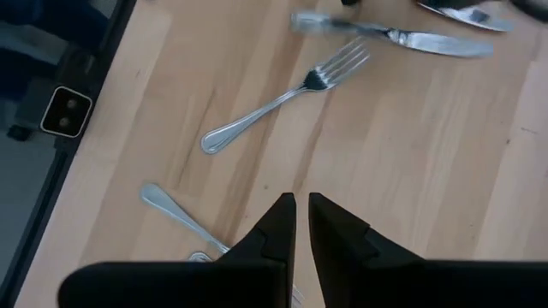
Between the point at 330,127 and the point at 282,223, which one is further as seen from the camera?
the point at 330,127

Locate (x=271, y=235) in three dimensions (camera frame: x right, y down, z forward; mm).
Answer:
(-1, 20, 69)

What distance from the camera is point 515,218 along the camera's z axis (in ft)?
0.918

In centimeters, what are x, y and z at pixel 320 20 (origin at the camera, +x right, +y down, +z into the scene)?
(4.9, -14.4, 29.3)

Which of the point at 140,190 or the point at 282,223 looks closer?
the point at 282,223

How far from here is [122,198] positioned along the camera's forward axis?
276 millimetres

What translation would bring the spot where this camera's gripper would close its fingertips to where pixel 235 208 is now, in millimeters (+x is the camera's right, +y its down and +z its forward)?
(-51, 35, 168)

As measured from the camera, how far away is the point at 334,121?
0.937 ft

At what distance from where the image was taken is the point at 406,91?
28.9cm

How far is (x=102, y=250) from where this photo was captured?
27.2 cm

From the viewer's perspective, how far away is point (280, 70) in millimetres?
289

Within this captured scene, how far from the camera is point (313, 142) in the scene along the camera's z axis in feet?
0.931

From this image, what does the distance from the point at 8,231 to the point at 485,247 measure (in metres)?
0.494

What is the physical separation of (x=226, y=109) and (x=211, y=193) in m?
0.087

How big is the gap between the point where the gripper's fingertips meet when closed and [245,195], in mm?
176

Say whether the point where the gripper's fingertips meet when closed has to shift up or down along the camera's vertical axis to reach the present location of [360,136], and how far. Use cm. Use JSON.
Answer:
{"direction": "up", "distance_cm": 3.8}

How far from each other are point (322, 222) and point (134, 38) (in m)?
0.299

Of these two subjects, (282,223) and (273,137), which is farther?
(273,137)

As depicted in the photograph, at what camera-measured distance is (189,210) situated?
0.907 ft

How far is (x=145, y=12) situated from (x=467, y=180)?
38.0 cm

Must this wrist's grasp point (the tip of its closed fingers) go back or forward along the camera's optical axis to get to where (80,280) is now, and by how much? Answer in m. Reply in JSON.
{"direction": "back", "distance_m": 0.075}

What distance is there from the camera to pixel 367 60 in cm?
29.1

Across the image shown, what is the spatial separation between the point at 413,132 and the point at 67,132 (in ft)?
1.121

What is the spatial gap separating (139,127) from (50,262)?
0.523ft

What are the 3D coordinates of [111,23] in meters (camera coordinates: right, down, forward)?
(-0.172, -0.139, 0.288)
